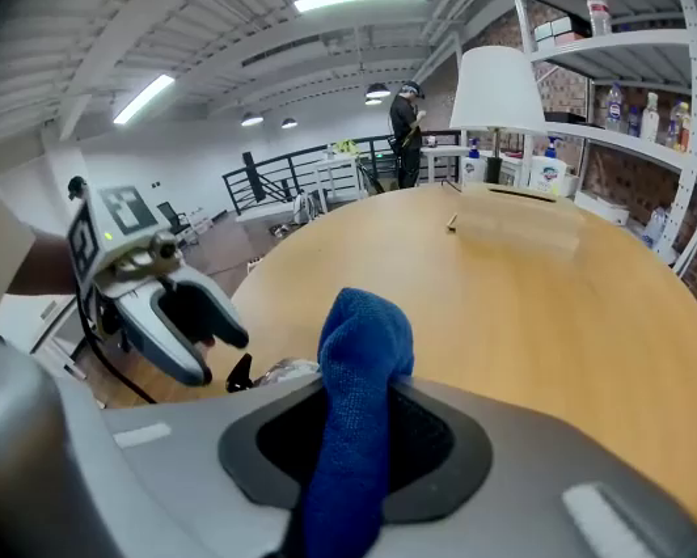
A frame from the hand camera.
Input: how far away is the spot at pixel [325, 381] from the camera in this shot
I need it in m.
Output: 0.08 metres
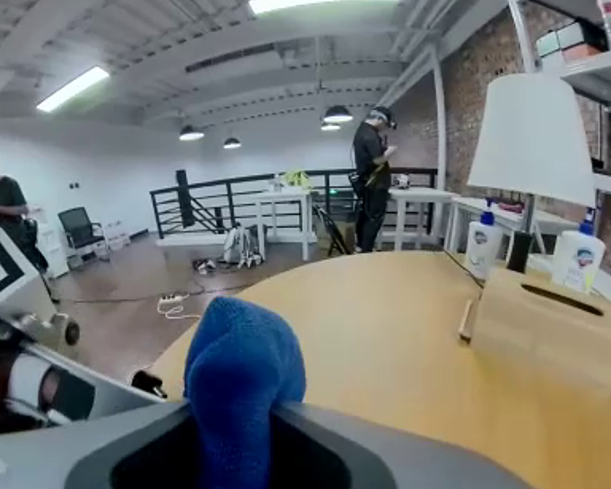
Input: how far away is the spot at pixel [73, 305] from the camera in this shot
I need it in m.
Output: 1.63 metres
